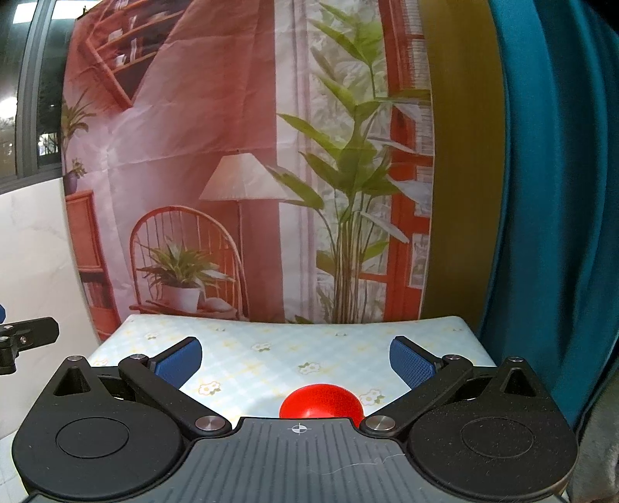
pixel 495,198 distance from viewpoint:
66 cm
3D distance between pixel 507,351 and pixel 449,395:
58 cm
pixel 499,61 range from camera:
49 cm
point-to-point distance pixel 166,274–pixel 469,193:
93 cm
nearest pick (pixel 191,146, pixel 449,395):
pixel 449,395
